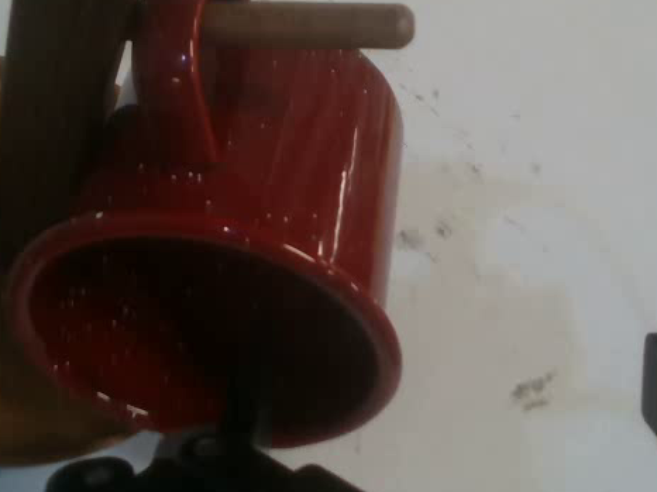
Which has the lower depth value, the glossy red enamel mug near (253, 214) or the spot at (181, 277)?
A: the spot at (181, 277)
B: the glossy red enamel mug near (253, 214)
B
Which has the lower depth value, the spot at (148, 202) or the spot at (16, 223)?
A: the spot at (148, 202)
B: the spot at (16, 223)
A
Tell me the distance from the viewpoint to the spot at (47, 300).
A: 13.6 centimeters
B: 22.2 centimeters
B
How far would I have to move to get from the spot at (237, 124) to the glossy red enamel mug near (253, 214) in a straight line?
2.6 centimeters.
What depth would a depth sensor at the camera report for the spot at (237, 124)?
A: 20.2 centimeters
B: 29.4 centimeters
C: 42.7 centimeters
A
Please tell me the depth of the spot at (382, 309) as seen from the camera.
A: 6.4 centimeters
B: 35.1 centimeters
C: 11.3 centimeters
D: 19.9 centimeters
D
Where along the depth axis is the spot at (354, 253), counting from the camera?
A: 19.8 centimeters
B: 13.8 centimeters
C: 40.8 centimeters
D: 28.4 centimeters
A
Next, the distance between the spot at (354, 253) and the spot at (16, 223).
A: 33.9 centimeters
B: 19.4 centimeters
C: 11.1 centimeters
C
